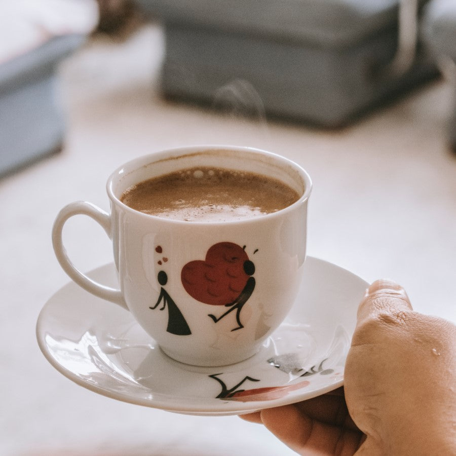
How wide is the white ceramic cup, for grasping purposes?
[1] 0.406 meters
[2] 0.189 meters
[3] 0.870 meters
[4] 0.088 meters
4
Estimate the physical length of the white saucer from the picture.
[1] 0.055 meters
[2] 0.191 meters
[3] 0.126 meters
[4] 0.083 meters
3
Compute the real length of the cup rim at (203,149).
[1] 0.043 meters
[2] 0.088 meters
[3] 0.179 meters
2
